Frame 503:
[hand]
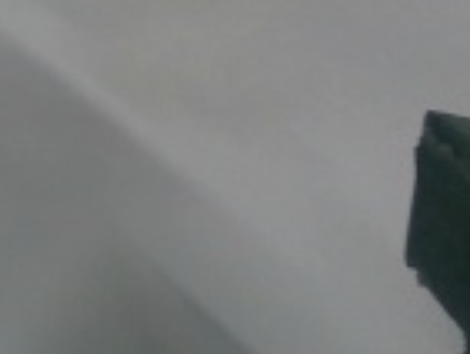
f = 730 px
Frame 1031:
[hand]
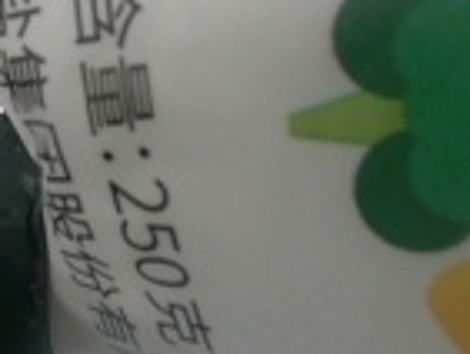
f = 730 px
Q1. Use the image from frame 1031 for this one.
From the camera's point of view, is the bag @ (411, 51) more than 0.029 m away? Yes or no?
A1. Yes

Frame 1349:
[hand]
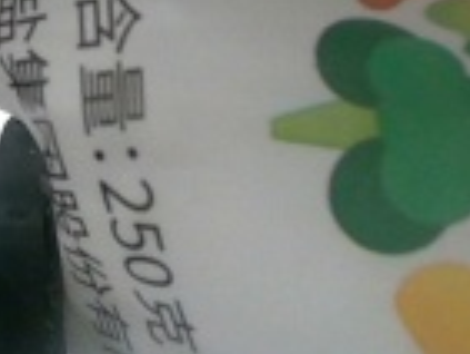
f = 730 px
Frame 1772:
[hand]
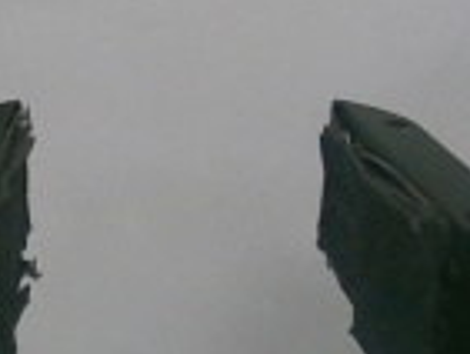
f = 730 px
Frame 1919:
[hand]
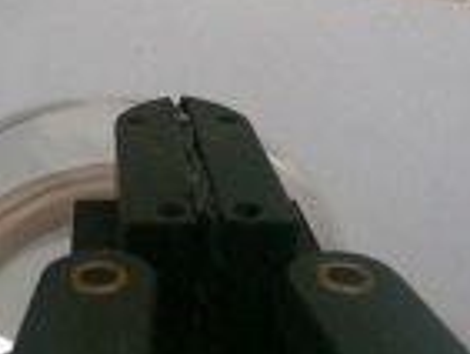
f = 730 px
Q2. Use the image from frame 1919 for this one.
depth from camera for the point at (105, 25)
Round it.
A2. 0.41 m

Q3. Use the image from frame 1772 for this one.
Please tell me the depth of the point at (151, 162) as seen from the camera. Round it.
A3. 0.19 m

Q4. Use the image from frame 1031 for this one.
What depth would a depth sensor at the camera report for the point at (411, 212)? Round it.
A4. 0.06 m

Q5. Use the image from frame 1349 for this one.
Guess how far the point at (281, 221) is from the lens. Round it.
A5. 0.07 m

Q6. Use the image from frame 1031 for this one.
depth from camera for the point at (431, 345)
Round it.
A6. 0.07 m

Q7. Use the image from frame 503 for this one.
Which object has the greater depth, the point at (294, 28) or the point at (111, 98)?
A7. The point at (294, 28)

